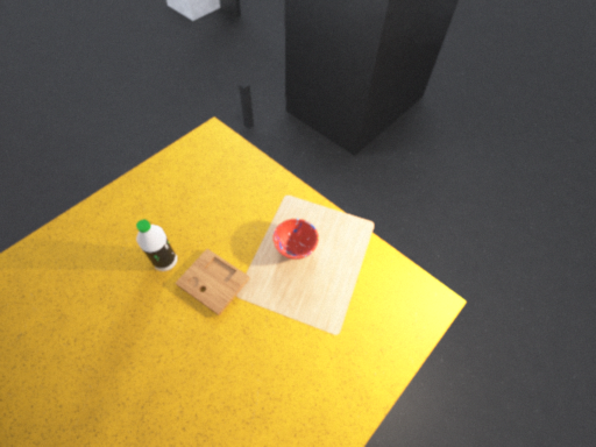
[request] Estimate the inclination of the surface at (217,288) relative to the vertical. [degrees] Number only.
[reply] 89
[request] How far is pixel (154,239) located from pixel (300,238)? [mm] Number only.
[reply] 382
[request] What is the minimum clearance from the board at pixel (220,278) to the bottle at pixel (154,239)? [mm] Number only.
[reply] 45
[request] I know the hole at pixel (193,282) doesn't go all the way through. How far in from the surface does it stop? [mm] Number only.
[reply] 4
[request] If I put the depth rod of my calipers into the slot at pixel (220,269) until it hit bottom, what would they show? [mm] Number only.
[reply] 9
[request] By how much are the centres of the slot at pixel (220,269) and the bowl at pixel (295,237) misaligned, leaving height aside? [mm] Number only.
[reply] 210
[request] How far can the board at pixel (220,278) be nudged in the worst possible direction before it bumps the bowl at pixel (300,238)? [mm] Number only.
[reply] 98
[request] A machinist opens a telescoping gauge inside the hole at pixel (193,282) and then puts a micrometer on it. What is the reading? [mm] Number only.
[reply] 29
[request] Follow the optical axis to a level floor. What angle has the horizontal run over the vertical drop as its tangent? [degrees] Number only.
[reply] 33
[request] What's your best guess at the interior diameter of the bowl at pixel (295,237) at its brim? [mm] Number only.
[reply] 112
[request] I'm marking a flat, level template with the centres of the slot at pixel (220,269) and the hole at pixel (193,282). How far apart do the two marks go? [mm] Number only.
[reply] 76
